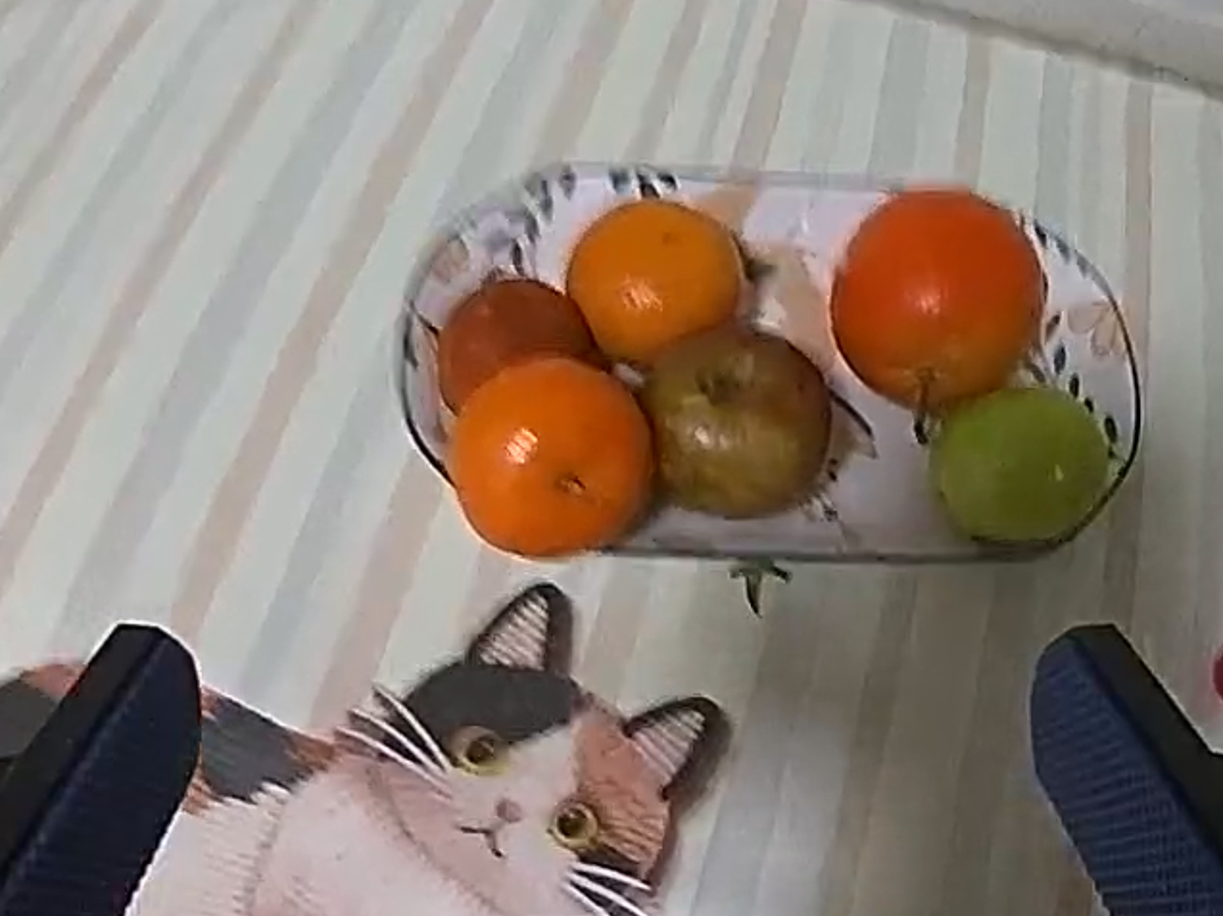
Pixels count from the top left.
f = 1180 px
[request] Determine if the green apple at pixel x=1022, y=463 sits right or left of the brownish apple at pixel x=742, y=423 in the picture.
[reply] right
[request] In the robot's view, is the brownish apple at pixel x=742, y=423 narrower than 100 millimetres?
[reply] yes
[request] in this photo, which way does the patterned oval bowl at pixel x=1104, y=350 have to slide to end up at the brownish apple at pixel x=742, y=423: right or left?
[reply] left
